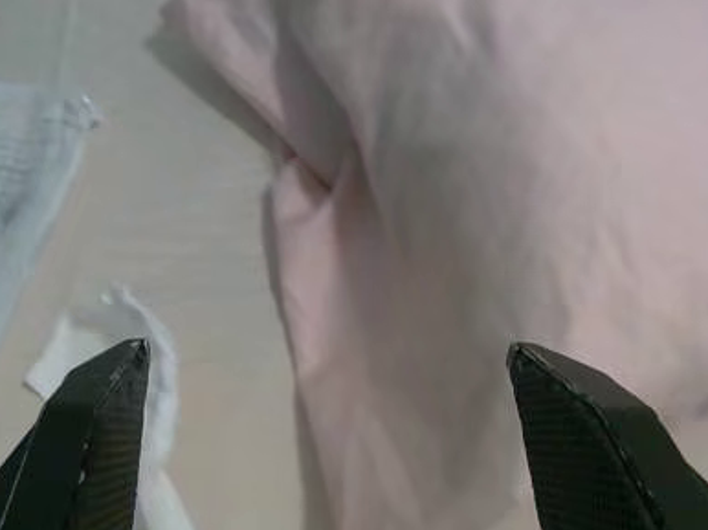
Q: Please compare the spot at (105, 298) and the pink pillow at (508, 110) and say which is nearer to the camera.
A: The pink pillow at (508, 110), it seems.
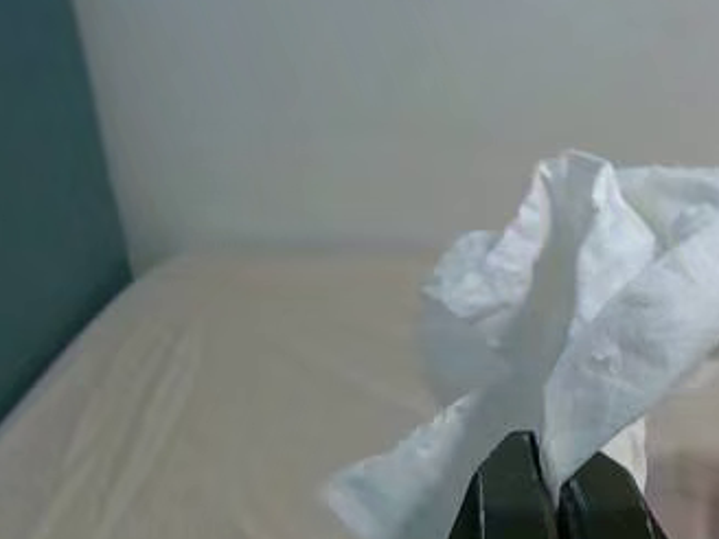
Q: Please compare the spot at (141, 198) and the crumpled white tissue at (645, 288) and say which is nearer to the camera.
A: The crumpled white tissue at (645, 288), it seems.
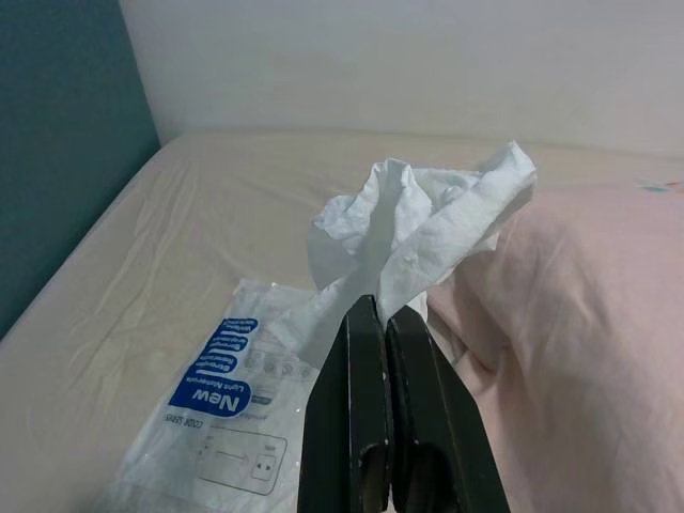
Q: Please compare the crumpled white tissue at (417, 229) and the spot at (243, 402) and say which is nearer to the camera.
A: The crumpled white tissue at (417, 229), it seems.
